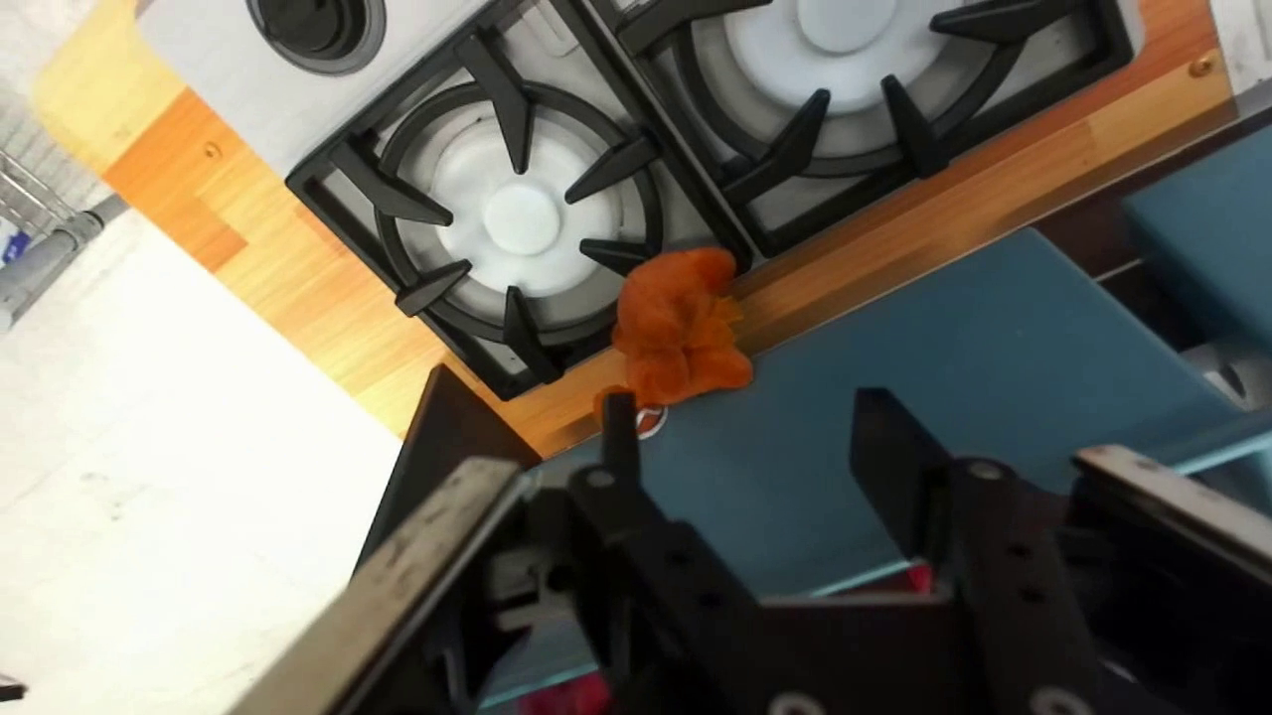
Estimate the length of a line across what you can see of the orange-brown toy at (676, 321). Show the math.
Physical size: about 5.4 cm
Endpoints: (665, 254), (689, 397)
Size in pixels = sqrt((689 - 665)^2 + (397 - 254)^2) = 145 px
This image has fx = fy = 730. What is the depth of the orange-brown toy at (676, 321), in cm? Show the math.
Distance = focal length * physical size / size in pixels = 730 * 5.4 / 145 = 27.2 cm
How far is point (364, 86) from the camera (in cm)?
27.5
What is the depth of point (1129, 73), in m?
0.259
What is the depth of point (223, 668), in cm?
167.1
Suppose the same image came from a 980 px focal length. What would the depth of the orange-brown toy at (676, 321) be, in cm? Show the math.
Distance = focal length * physical size / size in pixels = 980 * 5.4 / 145 = 36.5 cm
